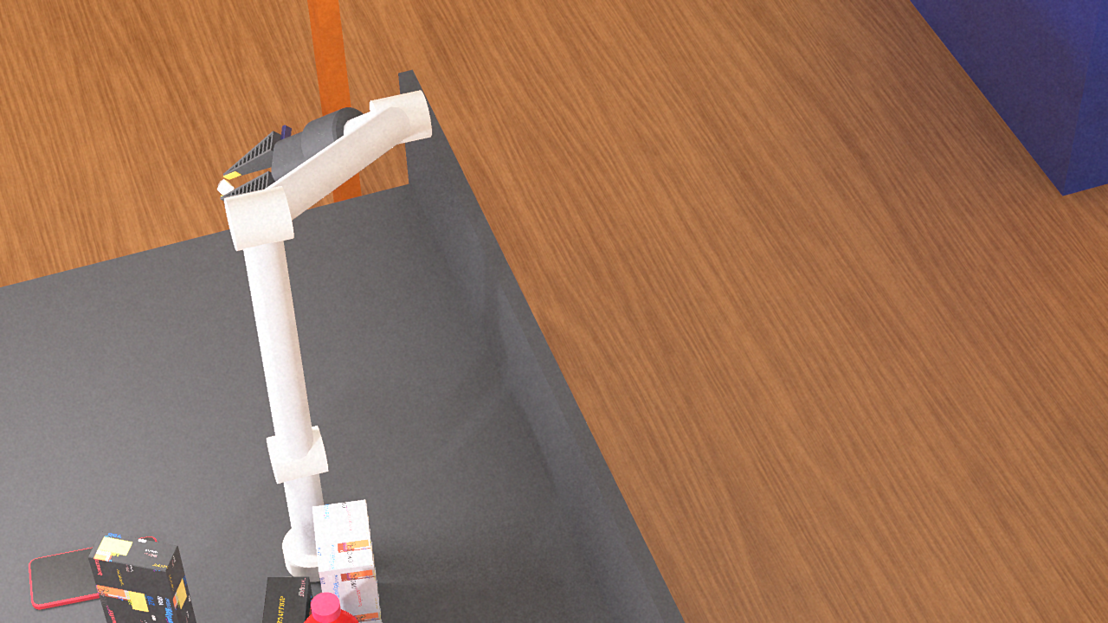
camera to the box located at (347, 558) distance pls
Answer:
~2.30 meters.
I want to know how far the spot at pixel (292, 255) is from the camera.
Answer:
~2.84 meters.
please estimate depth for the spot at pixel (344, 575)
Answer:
~2.30 meters.
